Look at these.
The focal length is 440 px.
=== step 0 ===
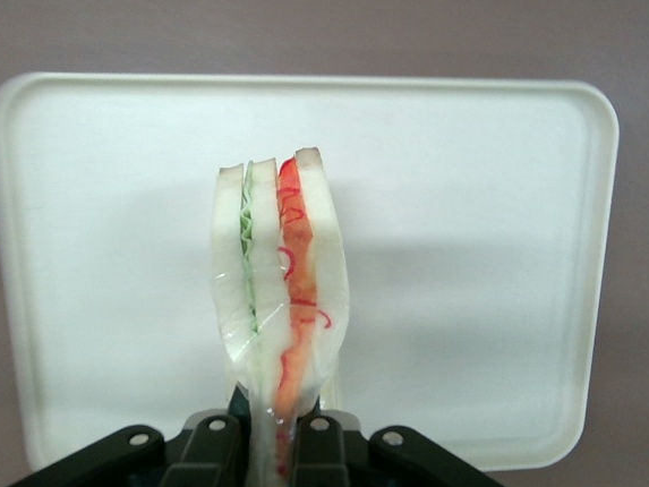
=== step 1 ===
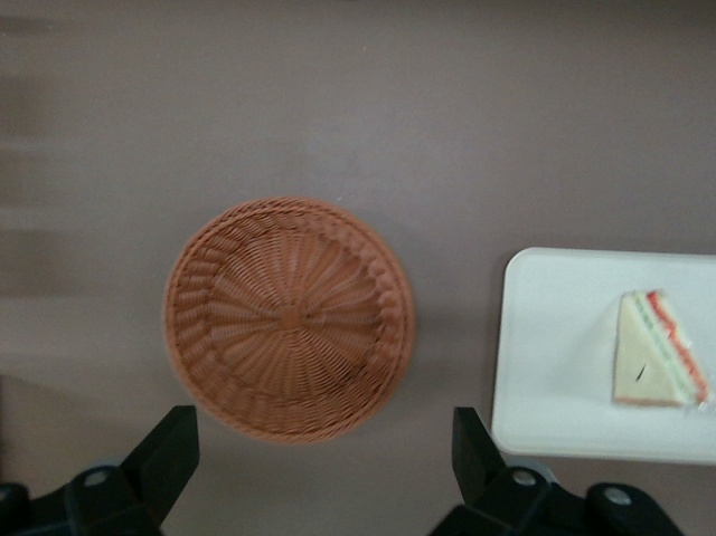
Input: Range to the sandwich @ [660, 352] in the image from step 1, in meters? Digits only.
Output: 0.489
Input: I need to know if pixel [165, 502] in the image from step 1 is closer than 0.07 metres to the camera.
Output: No
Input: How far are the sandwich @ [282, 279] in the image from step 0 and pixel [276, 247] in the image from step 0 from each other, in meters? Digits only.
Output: 0.012
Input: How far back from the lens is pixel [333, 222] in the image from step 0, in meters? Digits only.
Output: 0.155
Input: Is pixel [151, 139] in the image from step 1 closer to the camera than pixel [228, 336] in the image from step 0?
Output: No
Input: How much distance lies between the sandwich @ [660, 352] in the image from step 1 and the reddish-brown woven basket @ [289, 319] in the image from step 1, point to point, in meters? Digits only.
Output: 0.434
